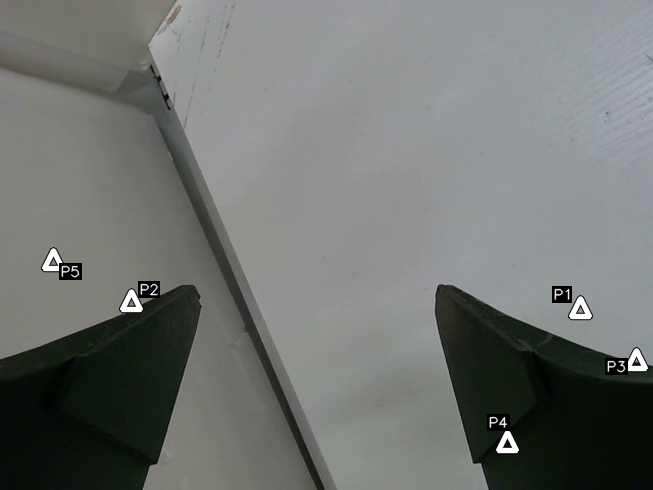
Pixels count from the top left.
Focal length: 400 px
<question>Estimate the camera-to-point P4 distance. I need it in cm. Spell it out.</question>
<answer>nine centimetres</answer>
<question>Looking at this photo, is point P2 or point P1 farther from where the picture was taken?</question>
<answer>point P2</answer>
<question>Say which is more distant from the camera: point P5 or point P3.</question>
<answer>point P5</answer>
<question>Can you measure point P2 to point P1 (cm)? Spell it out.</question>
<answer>forty centimetres</answer>
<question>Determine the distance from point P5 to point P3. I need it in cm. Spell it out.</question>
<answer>forty-seven centimetres</answer>
